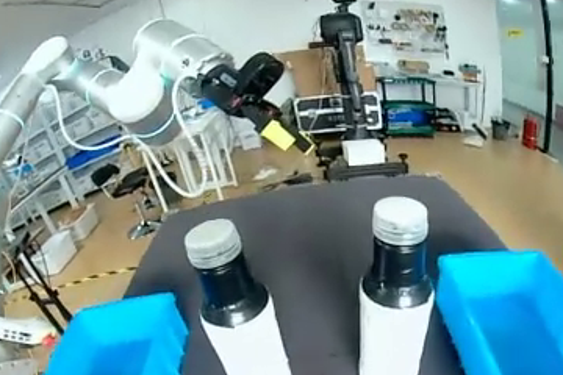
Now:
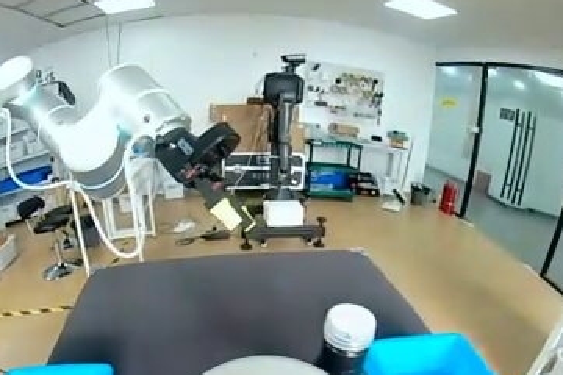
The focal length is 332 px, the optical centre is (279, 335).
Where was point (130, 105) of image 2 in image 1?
[168, 53]
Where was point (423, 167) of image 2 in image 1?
[500, 101]
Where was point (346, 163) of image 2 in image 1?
[421, 99]
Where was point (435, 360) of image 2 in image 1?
[515, 280]
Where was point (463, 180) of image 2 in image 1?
[542, 114]
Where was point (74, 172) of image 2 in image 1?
[127, 124]
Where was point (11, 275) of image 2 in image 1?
[95, 241]
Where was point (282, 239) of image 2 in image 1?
[365, 178]
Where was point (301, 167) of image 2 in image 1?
[376, 106]
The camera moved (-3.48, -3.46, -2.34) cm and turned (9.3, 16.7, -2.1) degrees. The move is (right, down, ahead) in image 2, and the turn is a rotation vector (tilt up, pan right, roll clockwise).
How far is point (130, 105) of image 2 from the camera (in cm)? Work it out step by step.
Same point in image 1: (168, 53)
Lens distortion: too large to triangulate
Depth ≈ 38.1 cm
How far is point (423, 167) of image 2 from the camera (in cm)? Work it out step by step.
Same point in image 1: (500, 101)
Lens distortion: too large to triangulate
Depth ≈ 412.7 cm
